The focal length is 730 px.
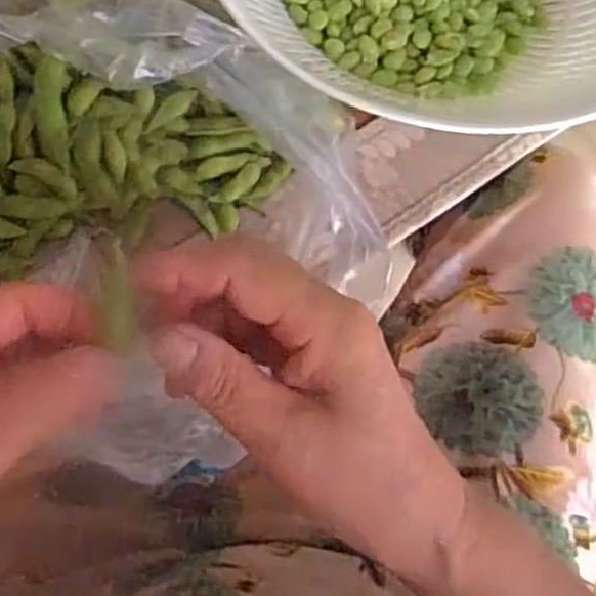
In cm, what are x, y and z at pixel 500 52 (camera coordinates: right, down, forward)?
(12.1, -14.7, 42.7)

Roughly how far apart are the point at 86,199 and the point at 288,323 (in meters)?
0.187

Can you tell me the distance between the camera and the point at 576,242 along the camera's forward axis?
0.468m

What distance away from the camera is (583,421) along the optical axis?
0.451 metres

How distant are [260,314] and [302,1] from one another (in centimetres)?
23.9

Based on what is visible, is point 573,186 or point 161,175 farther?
point 573,186

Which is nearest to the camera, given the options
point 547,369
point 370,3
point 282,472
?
point 282,472

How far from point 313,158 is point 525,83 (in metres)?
0.129

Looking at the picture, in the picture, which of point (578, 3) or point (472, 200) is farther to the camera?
point (472, 200)

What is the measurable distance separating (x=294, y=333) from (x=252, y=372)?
1.9cm

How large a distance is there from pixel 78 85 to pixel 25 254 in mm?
102

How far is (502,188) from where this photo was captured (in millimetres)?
485

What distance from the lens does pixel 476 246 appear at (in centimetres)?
47.9

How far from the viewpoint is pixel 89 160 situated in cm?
38.5

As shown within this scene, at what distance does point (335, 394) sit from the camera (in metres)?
0.259

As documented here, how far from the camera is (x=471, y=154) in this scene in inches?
17.23

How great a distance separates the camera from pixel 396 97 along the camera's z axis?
38.3 cm

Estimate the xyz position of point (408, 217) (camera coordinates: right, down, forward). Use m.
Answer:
(0.064, -0.048, 0.431)

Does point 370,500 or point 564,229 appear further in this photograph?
point 564,229

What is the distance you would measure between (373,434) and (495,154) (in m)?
0.238

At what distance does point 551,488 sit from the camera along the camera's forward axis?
44.5 centimetres

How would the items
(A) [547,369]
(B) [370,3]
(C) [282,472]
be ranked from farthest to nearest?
(A) [547,369]
(B) [370,3]
(C) [282,472]

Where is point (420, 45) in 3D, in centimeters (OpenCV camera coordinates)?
(7.1, -14.5, 40.6)
